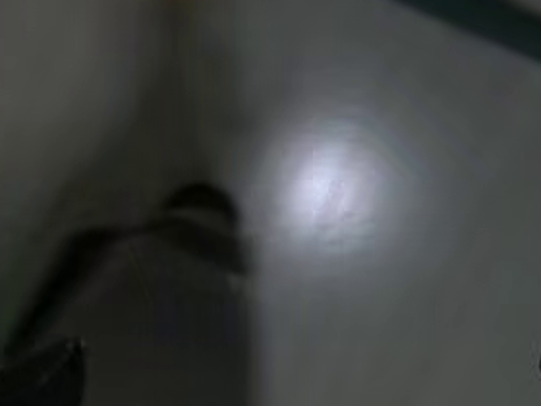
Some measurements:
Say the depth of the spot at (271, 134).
668 millimetres.
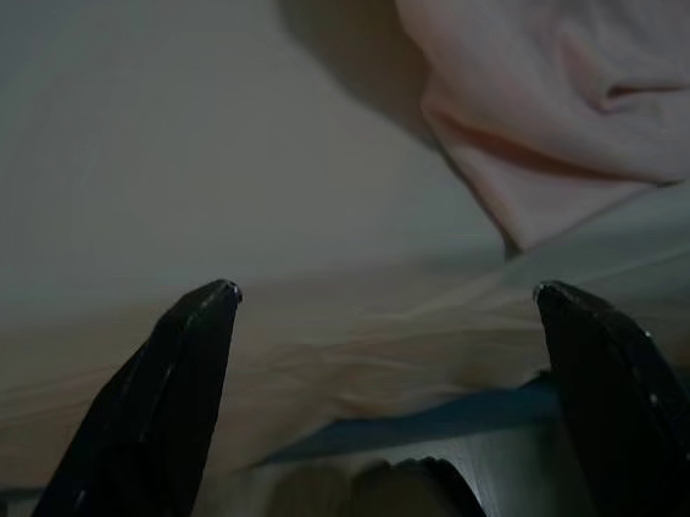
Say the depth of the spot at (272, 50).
201 millimetres.
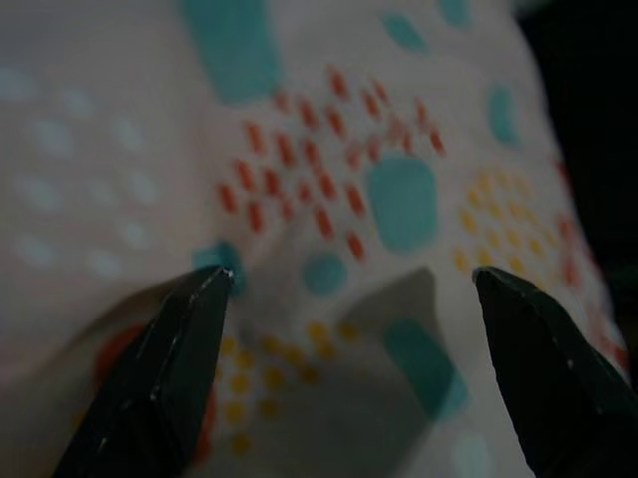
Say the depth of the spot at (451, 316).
125 millimetres.
